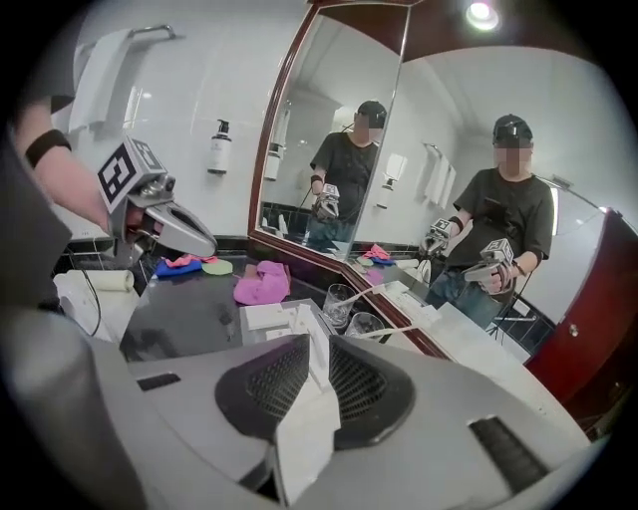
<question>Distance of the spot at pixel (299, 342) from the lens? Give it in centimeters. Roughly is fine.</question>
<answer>Approx. 10 centimeters</answer>
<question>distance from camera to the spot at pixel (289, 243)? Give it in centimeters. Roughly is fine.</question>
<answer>Approx. 50 centimeters</answer>
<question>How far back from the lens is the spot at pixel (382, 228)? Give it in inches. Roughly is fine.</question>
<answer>Approx. 36 inches</answer>
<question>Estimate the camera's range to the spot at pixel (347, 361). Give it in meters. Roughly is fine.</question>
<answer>Approx. 0.09 meters</answer>
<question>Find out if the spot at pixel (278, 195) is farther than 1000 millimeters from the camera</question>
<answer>No</answer>
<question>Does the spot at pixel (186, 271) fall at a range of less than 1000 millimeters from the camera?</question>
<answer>Yes</answer>
